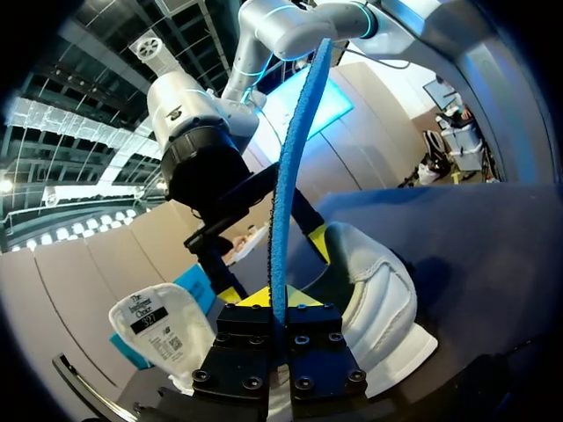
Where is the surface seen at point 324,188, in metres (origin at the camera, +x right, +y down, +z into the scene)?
(0.498, -0.302, 2.055)

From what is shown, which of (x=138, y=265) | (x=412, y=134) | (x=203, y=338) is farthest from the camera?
(x=412, y=134)

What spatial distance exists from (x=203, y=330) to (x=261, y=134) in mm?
1944

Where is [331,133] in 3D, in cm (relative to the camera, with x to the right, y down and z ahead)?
(58.6, -94.3, 193.6)

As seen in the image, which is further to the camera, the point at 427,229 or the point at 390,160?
the point at 390,160

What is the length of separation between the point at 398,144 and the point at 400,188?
2.310 meters

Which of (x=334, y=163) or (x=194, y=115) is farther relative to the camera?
(x=334, y=163)

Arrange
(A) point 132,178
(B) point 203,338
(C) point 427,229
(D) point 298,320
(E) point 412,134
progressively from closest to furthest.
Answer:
(D) point 298,320, (B) point 203,338, (C) point 427,229, (E) point 412,134, (A) point 132,178

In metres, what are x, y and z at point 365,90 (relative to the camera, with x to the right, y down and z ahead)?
(1.158, -1.700, 1.909)

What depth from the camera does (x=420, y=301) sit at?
0.128 meters

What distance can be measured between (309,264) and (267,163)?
1.957m

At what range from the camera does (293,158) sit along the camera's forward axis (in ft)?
0.247

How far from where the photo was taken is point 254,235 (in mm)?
1932

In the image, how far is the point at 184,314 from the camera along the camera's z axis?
0.113m

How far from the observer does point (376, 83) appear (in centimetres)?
192.4

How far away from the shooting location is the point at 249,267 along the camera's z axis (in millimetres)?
705

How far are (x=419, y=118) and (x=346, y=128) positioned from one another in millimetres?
1334

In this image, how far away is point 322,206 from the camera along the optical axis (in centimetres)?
79.7

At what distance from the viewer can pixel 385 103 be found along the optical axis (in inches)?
77.15

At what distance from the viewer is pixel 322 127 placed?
1.659 m

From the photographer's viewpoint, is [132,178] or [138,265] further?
[132,178]

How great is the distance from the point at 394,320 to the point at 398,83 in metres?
3.164

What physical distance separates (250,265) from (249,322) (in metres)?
0.689
